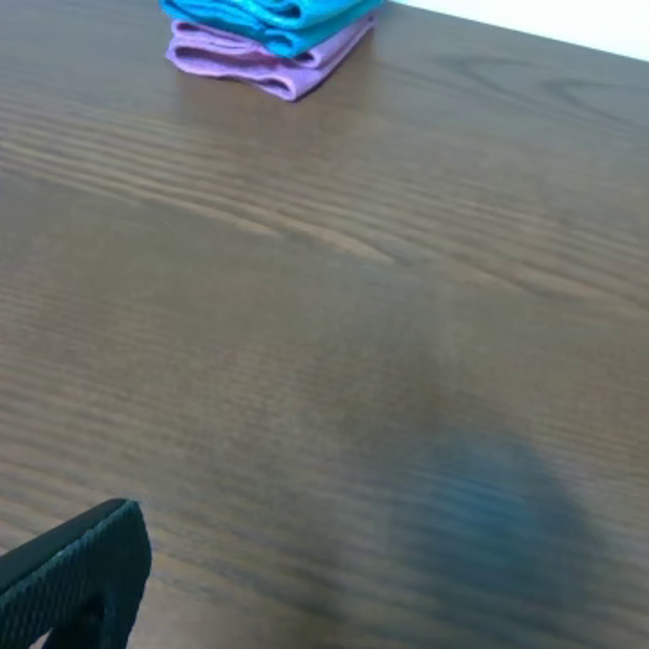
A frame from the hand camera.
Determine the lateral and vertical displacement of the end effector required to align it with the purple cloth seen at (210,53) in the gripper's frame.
In the wrist camera view, aligning the jaws with the purple cloth takes a move of 0.142 metres to the left and 0.064 metres up.
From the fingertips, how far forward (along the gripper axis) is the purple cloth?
The axial distance from the jaws to the purple cloth is 0.378 metres.
